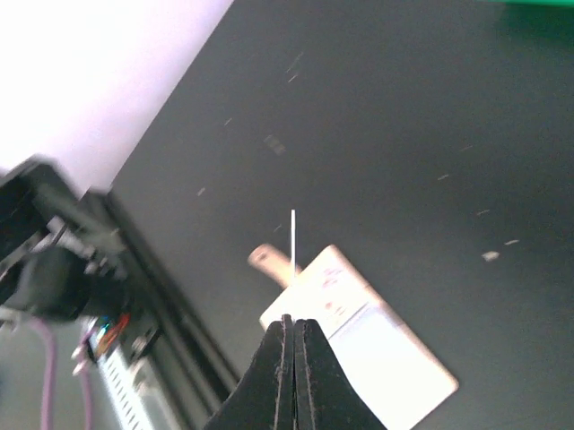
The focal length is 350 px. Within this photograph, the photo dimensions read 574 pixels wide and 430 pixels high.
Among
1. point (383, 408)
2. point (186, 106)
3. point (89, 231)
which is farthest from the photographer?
point (186, 106)

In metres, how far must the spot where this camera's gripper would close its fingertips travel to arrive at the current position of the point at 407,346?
0.217

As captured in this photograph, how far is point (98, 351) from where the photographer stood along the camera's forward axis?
0.489 metres

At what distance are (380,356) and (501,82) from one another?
0.863 ft

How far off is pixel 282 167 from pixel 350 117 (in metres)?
0.098

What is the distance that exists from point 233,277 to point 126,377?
20.2cm

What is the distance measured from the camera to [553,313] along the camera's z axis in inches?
9.29

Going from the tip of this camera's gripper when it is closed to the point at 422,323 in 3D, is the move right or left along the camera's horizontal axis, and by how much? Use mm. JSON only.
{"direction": "right", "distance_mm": 109}

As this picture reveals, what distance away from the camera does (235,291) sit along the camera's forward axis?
40.1 centimetres

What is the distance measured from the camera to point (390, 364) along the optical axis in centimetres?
27.8

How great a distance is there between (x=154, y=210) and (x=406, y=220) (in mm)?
391

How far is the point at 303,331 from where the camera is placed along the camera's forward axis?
0.267 feet

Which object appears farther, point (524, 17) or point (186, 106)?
point (186, 106)

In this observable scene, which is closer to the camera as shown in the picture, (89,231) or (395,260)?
(89,231)

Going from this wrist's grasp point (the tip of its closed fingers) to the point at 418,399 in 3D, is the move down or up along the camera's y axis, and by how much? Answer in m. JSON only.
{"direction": "down", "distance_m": 0.103}

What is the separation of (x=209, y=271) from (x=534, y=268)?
0.331 metres

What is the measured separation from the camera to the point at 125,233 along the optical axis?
1.892 feet

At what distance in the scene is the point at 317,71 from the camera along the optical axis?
1.477 ft

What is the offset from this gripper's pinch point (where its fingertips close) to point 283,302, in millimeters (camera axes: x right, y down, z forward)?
(-2, 54, 262)

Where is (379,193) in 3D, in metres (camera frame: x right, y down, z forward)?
(0.094, -0.023, 0.342)

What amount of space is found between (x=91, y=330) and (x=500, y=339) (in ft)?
1.749

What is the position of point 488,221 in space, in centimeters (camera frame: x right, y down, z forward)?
(16.4, 0.4, 27.8)

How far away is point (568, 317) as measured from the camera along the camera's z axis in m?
0.231

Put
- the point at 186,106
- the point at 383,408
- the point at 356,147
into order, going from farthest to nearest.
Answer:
1. the point at 186,106
2. the point at 356,147
3. the point at 383,408

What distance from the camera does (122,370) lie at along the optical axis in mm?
456

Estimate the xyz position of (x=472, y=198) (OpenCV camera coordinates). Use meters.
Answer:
(0.158, -0.015, 0.291)
